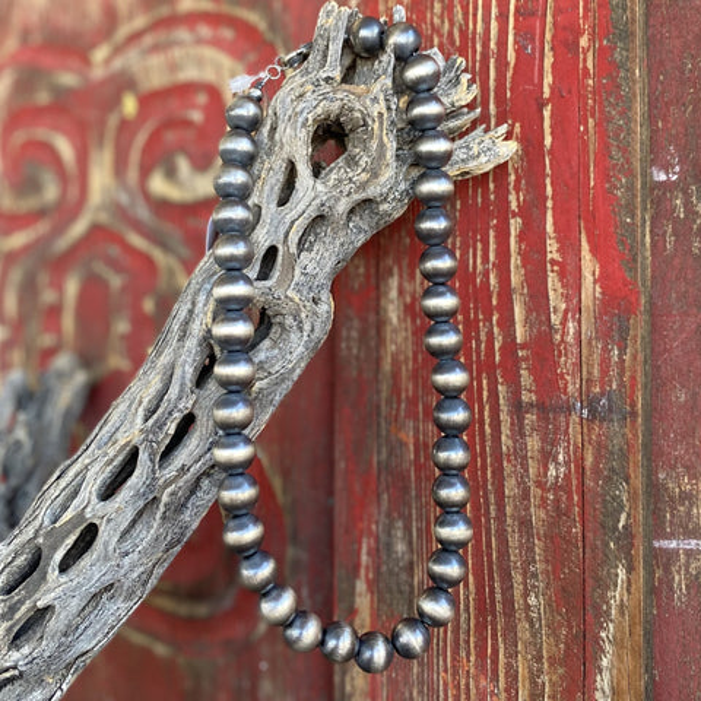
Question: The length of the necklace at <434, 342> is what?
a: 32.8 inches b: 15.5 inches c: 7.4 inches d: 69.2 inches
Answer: c

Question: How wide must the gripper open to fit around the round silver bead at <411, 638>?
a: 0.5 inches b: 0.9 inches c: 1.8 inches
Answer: a

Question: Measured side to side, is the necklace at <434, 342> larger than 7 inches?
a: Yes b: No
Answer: b

